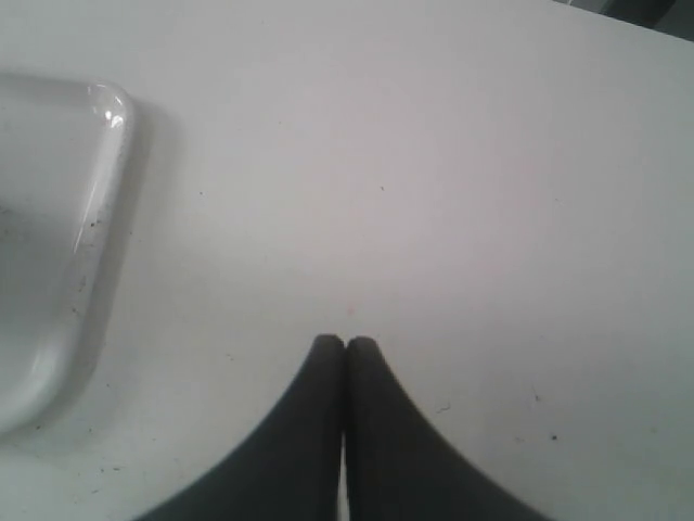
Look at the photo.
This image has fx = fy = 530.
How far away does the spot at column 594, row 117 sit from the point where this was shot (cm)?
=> 37.6 cm
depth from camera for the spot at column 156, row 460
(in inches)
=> 8.9 in
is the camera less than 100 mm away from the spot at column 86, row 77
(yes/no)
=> No
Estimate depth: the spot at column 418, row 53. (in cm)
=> 37.9 cm
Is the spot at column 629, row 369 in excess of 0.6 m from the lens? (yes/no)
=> No
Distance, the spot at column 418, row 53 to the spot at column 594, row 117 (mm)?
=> 131 mm
